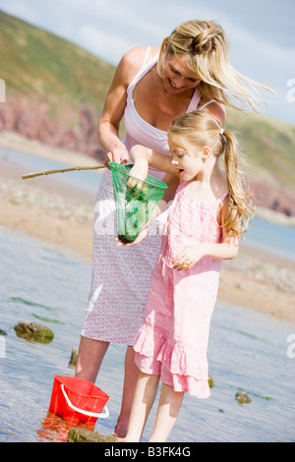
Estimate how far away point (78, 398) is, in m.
7.633
